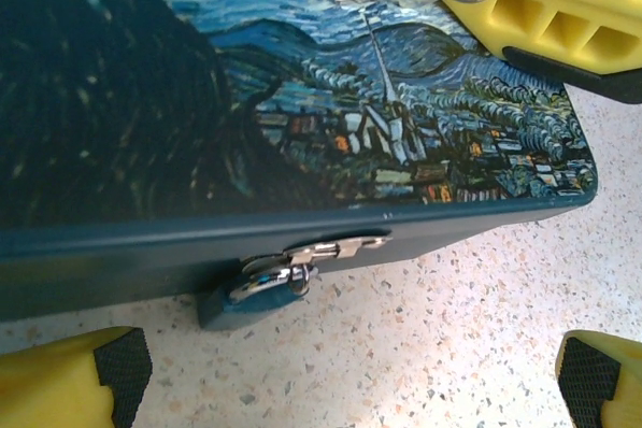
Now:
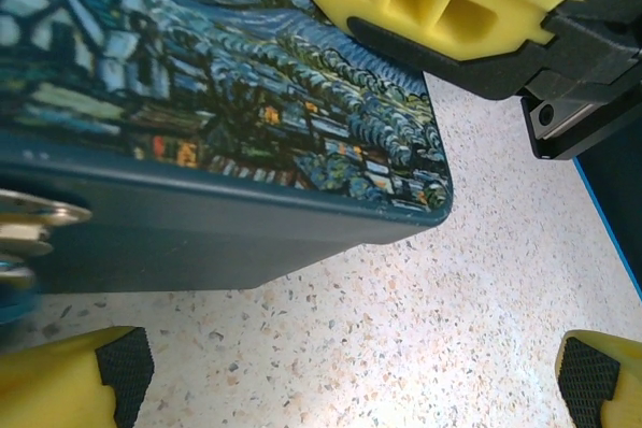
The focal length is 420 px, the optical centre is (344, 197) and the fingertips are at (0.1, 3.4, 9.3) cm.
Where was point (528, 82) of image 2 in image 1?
out of view
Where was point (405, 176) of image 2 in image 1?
[562, 169]
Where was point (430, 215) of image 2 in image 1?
[584, 196]
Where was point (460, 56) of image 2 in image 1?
[602, 71]
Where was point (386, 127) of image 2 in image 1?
[542, 131]
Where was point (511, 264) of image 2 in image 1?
[641, 247]
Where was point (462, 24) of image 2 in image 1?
[605, 45]
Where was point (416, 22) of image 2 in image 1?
[563, 47]
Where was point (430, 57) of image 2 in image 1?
[575, 73]
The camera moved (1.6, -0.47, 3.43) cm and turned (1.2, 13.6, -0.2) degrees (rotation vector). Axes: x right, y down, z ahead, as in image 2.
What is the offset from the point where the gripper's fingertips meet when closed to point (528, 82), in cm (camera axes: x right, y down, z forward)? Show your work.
Same point in image 1: out of view, so can't triangulate
Depth ~ 8.5 cm
Right of the camera = (x - centre x) * depth / focal length = (528 - 344) * 8.5 / 420 = 3.7 cm
Down from the camera = (y - centre y) * depth / focal length = (82 - 197) * 8.5 / 420 = -2.3 cm
From the fingertips = (right, down, depth) - fingertips = (3.7, -2.3, 8.5) - (0.1, 3.4, 9.3) = (3.6, -5.7, -0.8) cm
Between the fingers? no
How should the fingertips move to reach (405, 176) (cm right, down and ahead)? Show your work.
Same point in image 1: (562, 169)
Lens distortion: too large to triangulate
Depth ~ 8.4 cm
Right of the camera = (x - centre x) * depth / focal length = (405 - 344) * 8.4 / 420 = 1.2 cm
Down from the camera = (y - centre y) * depth / focal length = (176 - 197) * 8.4 / 420 = -0.4 cm
From the fingertips = (right, down, depth) - fingertips = (1.2, -0.4, 8.4) - (0.1, 3.4, 9.3) = (1.1, -3.8, -0.9) cm
Between the fingers? no
